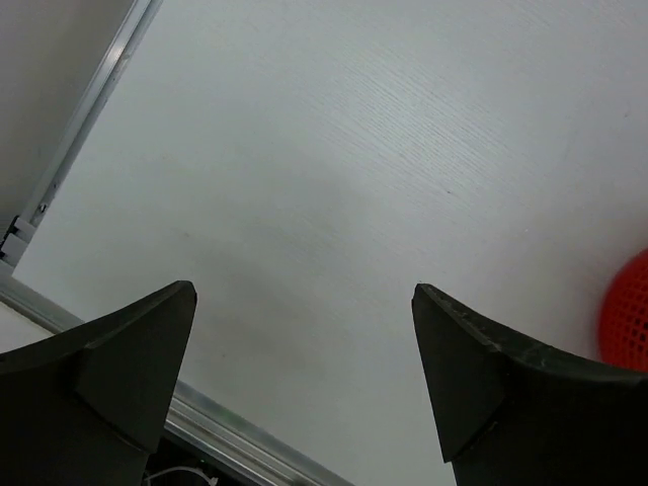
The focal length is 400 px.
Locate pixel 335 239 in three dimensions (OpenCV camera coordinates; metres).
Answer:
(0.018, -0.007, 0.365)

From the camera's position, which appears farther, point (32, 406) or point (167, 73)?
point (167, 73)

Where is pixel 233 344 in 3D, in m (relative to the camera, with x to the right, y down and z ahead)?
(-0.080, 0.094, 0.381)

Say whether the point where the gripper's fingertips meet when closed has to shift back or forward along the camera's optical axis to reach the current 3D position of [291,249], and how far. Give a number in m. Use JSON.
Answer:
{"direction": "forward", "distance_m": 0.217}

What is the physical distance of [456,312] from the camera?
0.110 metres

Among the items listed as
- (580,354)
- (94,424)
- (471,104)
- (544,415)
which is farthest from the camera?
(580,354)

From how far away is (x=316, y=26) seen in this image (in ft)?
1.114

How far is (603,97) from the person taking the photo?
0.344 m

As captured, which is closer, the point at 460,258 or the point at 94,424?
the point at 94,424

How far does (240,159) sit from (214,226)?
6.5cm

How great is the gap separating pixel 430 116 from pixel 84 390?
33.8 centimetres

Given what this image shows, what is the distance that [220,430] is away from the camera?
395 millimetres

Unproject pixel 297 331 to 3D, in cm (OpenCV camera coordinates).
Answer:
(-1.8, 8.0, 37.8)

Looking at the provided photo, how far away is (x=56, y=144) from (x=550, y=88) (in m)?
0.443

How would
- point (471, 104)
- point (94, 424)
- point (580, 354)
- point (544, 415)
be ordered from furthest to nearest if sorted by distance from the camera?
point (580, 354)
point (471, 104)
point (94, 424)
point (544, 415)

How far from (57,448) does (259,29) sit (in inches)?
13.75

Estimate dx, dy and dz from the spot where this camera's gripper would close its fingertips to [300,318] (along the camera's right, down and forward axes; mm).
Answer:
(-10, 51, 226)

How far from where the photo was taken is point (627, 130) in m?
0.347

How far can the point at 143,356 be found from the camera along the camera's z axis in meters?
0.108

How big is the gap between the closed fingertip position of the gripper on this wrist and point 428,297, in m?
0.047

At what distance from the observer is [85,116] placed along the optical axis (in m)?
0.353

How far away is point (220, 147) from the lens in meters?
0.355

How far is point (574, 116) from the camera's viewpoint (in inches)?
13.64

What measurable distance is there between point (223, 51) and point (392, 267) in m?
0.244

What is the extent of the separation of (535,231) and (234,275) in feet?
0.917

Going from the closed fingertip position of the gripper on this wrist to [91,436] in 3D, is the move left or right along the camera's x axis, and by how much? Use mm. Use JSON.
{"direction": "left", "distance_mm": 43}
